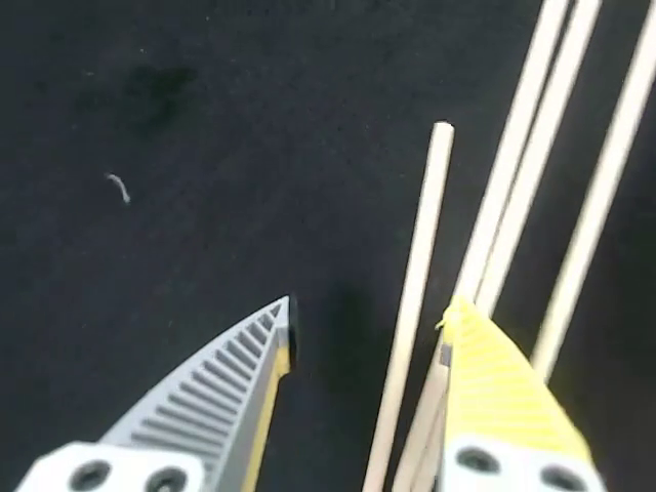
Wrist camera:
Q: Estimate depth: the black table seen at (x=204, y=154). Roughly is fine.
A: 15 cm.
Q: Calculate the distance from the spot at pixel (x=93, y=43) to the single chopstick seen at (x=421, y=278). Roughly is fine.
A: 13 cm.
Q: camera to the single chopstick seen at (x=421, y=278) distance pls
Roughly is fine.
A: 14 cm.
Q: please estimate depth for the spot at pixel (x=156, y=116)
Roughly is fine.
A: 15 cm.
Q: How far is the spot at pixel (x=93, y=43) from where the picture was taken? Roughly is fine.
A: 15 cm.
Q: I want to know how far the black table seen at (x=204, y=154) is from the spot at pixel (x=557, y=318). Roughly is fine.
A: 12 cm.
Q: quick q: the spot at pixel (x=496, y=193) under 30 cm from the cam? Reply YES or NO.
A: YES.
Q: Is the spot at pixel (x=264, y=18) in excess of 20 cm from the lens? Reply YES or NO.
A: NO.
